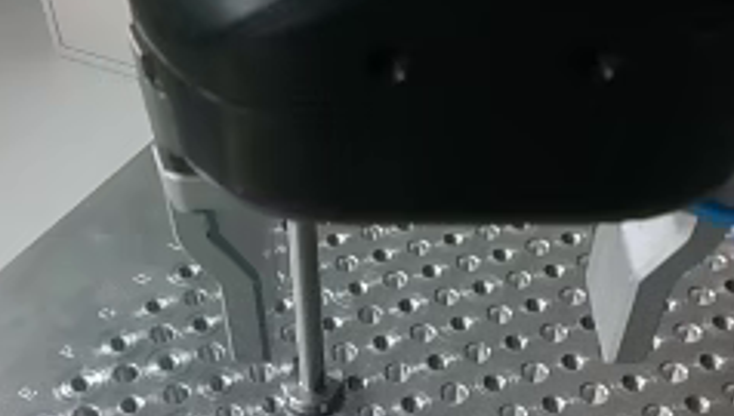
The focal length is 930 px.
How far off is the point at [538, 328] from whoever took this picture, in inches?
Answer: 12.6 in
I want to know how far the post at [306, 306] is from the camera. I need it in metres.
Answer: 0.268 m
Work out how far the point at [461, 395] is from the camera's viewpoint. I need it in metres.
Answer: 0.298 m
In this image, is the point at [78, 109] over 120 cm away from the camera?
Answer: yes
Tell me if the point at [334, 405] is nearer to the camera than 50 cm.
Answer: yes
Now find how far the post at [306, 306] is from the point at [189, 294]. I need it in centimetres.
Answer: 8.2 cm
